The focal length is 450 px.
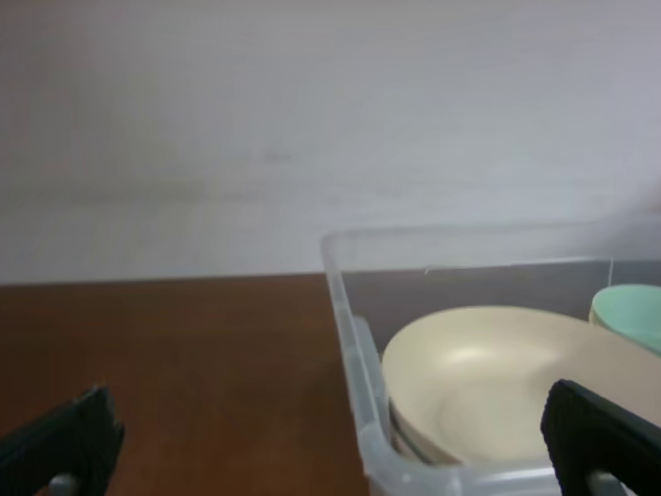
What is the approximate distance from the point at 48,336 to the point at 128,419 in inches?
7.81

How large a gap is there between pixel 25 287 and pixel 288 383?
0.446 metres

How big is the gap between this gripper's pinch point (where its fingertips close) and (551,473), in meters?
0.119

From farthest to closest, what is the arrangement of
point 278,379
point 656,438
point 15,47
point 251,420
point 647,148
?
point 647,148
point 15,47
point 278,379
point 251,420
point 656,438

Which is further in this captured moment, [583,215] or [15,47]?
[583,215]

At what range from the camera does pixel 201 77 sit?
0.556 meters

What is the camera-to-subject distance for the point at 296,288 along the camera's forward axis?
0.605 m

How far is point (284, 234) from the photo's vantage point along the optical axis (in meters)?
0.630

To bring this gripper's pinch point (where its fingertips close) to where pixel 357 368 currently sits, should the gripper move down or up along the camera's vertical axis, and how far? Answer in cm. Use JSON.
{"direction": "down", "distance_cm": 2.6}

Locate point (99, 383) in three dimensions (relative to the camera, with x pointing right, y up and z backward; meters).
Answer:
(-0.222, -0.131, -0.431)

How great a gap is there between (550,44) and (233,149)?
42.3 centimetres

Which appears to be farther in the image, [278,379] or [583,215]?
[583,215]

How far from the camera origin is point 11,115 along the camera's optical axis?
56.5 cm

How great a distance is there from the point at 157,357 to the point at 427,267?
291 mm

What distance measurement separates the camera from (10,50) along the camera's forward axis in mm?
540

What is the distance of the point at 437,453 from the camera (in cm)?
24.2

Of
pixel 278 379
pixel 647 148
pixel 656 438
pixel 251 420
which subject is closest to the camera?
pixel 656 438

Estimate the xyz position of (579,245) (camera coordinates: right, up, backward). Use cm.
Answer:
(24.2, 0.2, -42.9)

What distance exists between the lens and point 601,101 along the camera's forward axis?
57.9 centimetres

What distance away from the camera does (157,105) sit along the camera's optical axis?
1.855 ft

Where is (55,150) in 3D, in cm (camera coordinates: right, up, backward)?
(-35.7, 12.6, -58.1)

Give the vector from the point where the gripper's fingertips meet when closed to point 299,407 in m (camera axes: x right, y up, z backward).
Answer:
(-0.027, -0.106, -0.297)

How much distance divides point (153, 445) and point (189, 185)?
34.7cm

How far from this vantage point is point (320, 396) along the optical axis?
0.404 meters

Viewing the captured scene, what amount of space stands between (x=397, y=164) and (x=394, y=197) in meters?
0.045

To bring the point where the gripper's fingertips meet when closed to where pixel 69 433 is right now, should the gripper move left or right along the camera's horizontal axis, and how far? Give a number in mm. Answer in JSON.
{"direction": "left", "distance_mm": 46}

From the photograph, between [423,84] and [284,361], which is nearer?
[284,361]
